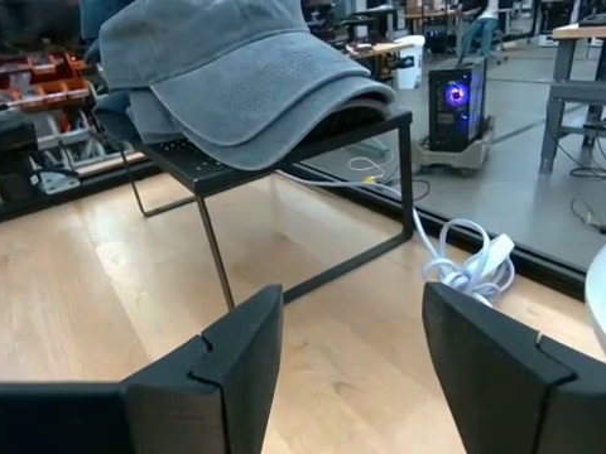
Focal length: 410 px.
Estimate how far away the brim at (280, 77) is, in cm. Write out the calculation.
Real size ≈ 13.8 cm
Endpoints: (179, 122), (340, 52)
Size in the image = √((340 - 179)² + (122 - 52)²) = 176 px
Depth = focal length × real size / size in the image = 410 × 13.8 / 176 = 32.1 cm
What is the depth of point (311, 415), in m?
0.264
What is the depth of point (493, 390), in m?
0.073
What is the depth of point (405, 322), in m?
0.331
